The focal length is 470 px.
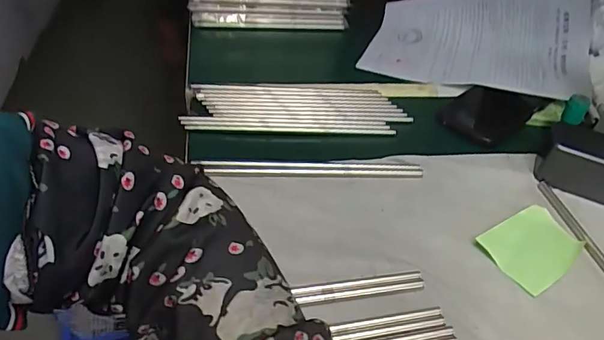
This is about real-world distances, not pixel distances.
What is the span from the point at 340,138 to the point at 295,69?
1.068 ft

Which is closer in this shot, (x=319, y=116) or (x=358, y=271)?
(x=358, y=271)

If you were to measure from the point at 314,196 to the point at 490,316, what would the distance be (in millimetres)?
176

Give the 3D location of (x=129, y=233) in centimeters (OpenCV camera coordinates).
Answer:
(-8.1, 3.0, 22.1)

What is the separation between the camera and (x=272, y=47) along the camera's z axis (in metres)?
0.756

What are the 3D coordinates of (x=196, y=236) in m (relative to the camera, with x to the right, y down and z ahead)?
(-0.050, 0.032, 0.226)

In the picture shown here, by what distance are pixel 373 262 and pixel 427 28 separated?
501mm

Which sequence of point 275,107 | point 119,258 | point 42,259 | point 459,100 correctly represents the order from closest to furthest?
point 42,259 → point 119,258 → point 275,107 → point 459,100

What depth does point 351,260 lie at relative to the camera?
38.1 cm

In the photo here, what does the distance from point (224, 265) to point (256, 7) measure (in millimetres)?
576

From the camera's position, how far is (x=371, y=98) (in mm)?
579

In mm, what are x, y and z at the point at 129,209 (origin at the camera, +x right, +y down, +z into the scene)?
(-81, 18, 222)

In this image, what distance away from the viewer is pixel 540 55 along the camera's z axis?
27.43 inches

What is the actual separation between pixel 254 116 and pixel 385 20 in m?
0.375

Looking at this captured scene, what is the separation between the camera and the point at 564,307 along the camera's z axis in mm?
373

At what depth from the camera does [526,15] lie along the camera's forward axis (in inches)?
27.00

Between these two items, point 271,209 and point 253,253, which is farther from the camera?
point 271,209

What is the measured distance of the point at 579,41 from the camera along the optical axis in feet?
2.204

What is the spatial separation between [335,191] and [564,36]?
0.467 meters

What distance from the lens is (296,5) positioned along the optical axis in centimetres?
74.6

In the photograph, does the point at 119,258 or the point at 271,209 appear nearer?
the point at 119,258

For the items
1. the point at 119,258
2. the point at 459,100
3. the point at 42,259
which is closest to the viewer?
the point at 42,259

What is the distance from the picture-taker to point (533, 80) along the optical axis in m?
0.631
